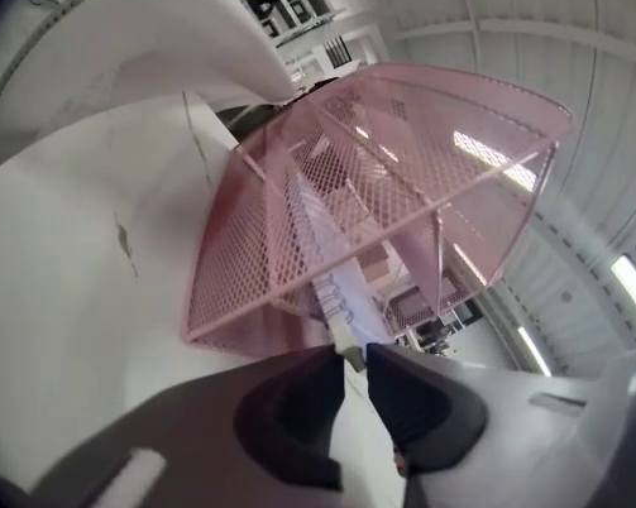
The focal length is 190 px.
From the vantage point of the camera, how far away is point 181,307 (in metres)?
0.114

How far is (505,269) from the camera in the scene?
100.13 inches

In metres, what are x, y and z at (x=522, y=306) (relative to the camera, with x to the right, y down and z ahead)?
(3.826, 1.033, 2.314)

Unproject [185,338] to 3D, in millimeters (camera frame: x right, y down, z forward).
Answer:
(-85, 52, 106)

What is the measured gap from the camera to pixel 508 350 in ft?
9.318

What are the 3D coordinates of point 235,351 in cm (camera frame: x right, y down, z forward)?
(-6.4, 7.4, 13.4)

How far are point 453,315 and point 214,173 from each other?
238.44 inches

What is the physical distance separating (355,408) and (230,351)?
0.687 feet

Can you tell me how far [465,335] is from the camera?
12.855 feet

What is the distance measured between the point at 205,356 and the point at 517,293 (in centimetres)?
442.9

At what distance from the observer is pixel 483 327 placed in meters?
3.705

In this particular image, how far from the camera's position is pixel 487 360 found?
3226 millimetres

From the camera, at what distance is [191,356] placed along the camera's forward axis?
104 mm

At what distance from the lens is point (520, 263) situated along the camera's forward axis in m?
2.049

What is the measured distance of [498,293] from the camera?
278.9 centimetres
